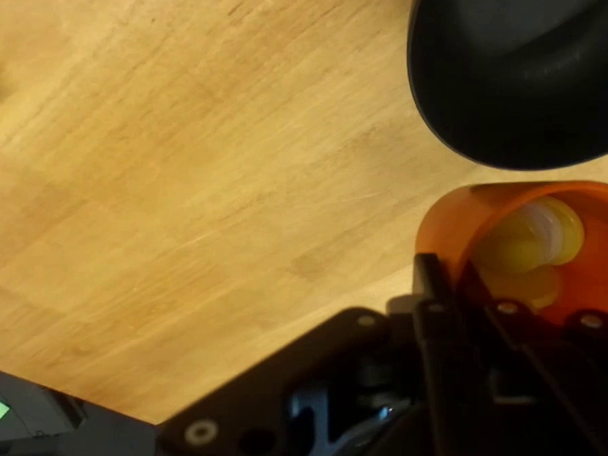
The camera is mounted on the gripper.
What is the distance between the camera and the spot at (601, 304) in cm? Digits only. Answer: 18.1
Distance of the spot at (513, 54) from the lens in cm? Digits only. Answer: 30.4
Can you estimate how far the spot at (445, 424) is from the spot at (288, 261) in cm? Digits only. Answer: 37.9
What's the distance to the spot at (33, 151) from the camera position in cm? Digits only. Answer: 37.1
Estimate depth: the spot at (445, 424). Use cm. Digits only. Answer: 7.7
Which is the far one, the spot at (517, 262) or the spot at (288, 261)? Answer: spot at (288, 261)
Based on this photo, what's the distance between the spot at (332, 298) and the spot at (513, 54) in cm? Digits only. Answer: 27.9
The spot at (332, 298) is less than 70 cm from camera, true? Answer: yes
